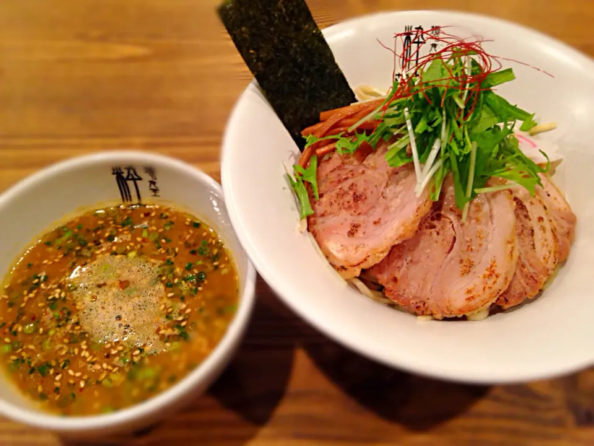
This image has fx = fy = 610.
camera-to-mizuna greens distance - 13.2 inches
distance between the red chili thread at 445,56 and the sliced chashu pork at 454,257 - 4.9 inches
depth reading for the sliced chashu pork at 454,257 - 13.3 inches
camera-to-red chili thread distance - 14.5 inches
